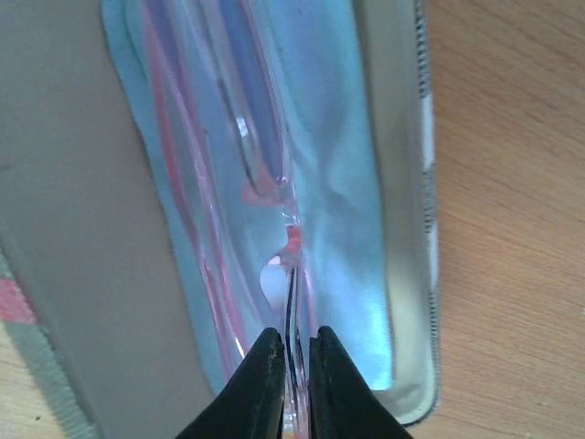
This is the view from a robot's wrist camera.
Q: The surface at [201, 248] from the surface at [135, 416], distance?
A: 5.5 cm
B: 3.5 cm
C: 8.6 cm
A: C: 8.6 cm
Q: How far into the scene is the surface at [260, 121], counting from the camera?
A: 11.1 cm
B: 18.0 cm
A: A: 11.1 cm
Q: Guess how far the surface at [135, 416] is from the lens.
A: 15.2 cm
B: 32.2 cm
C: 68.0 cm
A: A: 15.2 cm
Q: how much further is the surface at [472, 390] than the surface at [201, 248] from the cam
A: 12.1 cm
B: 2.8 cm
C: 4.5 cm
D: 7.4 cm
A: B: 2.8 cm
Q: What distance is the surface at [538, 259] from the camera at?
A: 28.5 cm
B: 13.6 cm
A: B: 13.6 cm
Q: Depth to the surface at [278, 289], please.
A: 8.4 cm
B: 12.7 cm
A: B: 12.7 cm
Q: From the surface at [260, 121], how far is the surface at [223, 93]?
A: 1.4 cm.
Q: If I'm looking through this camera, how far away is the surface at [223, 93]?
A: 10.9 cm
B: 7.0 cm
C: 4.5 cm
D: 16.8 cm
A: A: 10.9 cm
